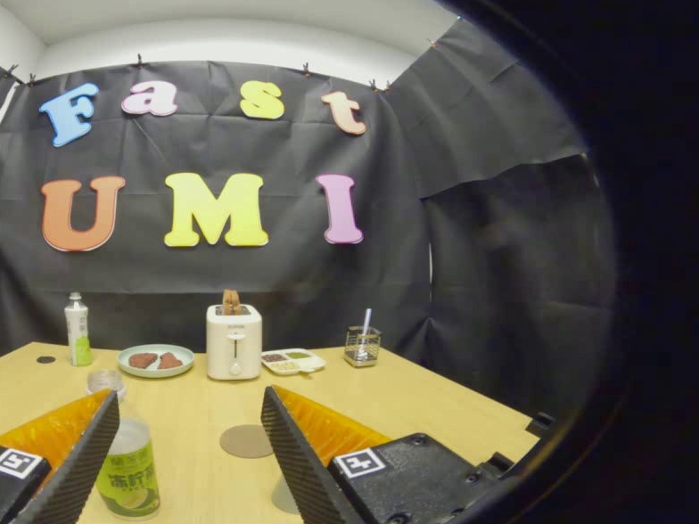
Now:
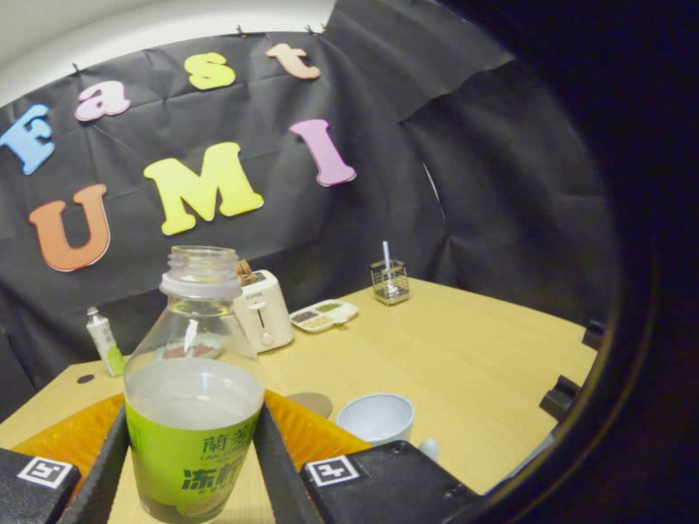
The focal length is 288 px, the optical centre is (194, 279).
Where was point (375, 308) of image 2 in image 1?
[341, 367]
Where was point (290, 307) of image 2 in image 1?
[264, 346]
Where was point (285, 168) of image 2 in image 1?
[298, 215]
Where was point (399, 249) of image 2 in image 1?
[379, 319]
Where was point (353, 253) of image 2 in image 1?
[335, 312]
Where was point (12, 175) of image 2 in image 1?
[40, 142]
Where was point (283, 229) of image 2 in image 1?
[277, 272]
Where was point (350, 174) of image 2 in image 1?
[357, 237]
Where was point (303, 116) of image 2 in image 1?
[333, 169]
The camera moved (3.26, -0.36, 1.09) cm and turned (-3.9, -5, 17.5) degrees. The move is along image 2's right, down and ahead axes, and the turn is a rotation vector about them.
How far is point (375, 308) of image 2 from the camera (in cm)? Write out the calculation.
Same point in image 1: (341, 367)
Lens distortion: too large to triangulate
Depth by eye ≈ 60.7 cm
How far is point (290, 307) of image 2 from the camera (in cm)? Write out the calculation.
Same point in image 1: (264, 346)
Lens distortion: too large to triangulate
Depth by eye ≈ 87.8 cm
